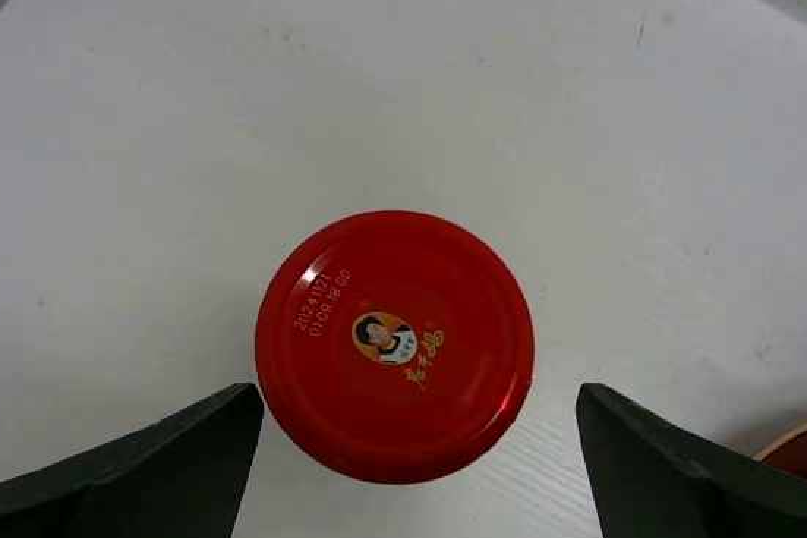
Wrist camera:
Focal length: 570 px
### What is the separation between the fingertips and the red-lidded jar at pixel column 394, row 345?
approximately 2.2cm

